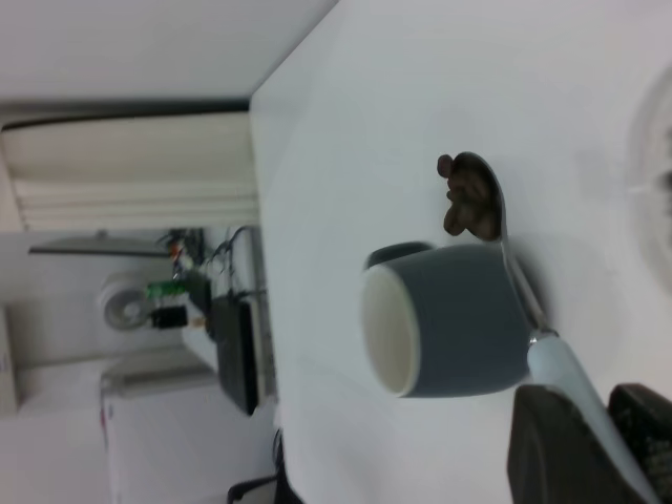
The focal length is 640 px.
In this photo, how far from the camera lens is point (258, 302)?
1.383 metres

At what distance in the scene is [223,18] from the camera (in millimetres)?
631

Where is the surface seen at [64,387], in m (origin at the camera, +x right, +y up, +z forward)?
(-1.113, -0.547, 2.699)

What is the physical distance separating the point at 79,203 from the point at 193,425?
1966 millimetres

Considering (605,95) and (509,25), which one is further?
(509,25)

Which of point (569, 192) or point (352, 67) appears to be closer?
point (569, 192)

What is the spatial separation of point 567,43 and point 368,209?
274 mm

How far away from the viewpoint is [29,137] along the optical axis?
0.877m

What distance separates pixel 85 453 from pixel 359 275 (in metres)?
2.480

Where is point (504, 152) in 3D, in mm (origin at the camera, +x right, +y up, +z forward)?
(105, 64, 389)

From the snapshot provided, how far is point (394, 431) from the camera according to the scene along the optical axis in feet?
1.921

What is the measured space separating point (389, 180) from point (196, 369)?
7.949 feet

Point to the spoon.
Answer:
(478, 200)

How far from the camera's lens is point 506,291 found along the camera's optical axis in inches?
14.00

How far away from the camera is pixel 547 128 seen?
1.154 feet

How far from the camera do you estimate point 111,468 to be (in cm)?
261.7

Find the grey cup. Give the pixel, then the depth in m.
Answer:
(447, 321), 0.337 m

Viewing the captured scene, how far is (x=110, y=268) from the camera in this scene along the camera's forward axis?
2.728 metres

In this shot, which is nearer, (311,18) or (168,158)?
(311,18)
